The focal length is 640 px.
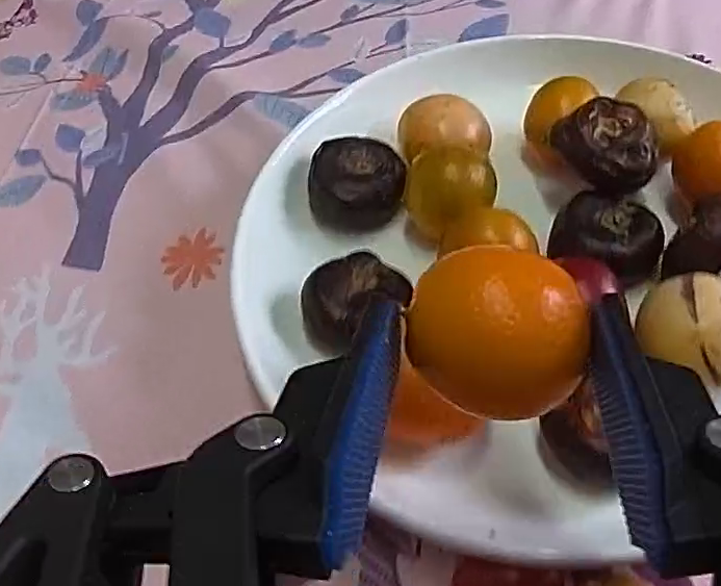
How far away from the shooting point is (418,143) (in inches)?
10.56

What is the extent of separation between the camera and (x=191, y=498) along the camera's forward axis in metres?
0.07

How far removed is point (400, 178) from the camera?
0.867 ft

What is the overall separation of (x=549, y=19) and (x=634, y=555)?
34.0 cm

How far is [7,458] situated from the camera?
9.11 inches

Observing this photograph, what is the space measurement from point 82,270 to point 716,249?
0.903 ft

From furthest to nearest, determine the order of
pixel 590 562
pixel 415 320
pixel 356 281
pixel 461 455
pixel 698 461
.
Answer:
1. pixel 356 281
2. pixel 461 455
3. pixel 590 562
4. pixel 415 320
5. pixel 698 461

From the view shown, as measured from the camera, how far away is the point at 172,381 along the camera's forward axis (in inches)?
9.78

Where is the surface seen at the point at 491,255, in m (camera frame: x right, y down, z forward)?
(0.024, -0.007, 0.116)

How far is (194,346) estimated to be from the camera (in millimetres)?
258

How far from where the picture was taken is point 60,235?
0.31m

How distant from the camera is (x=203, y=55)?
0.39 meters

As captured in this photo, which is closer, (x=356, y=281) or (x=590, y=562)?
(x=590, y=562)

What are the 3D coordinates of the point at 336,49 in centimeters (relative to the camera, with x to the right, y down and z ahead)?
(-1.8, -15.3, 38.8)

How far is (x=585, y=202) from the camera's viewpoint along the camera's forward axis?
234mm

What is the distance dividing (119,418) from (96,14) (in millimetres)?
377

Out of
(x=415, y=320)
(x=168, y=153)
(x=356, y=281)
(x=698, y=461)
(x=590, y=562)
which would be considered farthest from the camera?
(x=168, y=153)

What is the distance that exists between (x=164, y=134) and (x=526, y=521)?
0.929ft

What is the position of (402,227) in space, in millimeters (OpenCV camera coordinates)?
(17, -27, 266)

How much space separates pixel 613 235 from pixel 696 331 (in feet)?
0.19

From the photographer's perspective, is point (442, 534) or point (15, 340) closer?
point (442, 534)

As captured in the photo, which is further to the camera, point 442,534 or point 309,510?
point 442,534

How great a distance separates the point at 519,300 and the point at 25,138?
1.233ft
